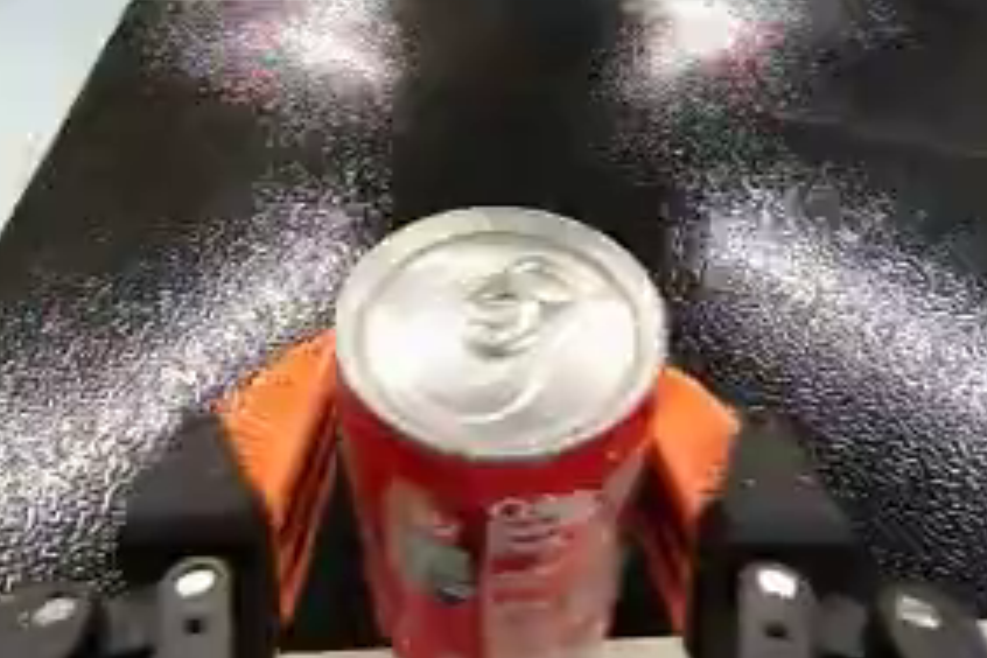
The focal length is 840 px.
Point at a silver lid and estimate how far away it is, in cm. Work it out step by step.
Location: (498, 327)
Edge pixels: (337, 332), (663, 332)
Span in the image = 663 − 337 = 326 px
True span ≈ 5.6 cm
Depth = focal length × true span ÷ span in the image = 840 × 5.6 ÷ 326 = 14.4 cm
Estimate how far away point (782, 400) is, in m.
0.26
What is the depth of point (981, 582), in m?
0.21
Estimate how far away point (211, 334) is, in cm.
28.0
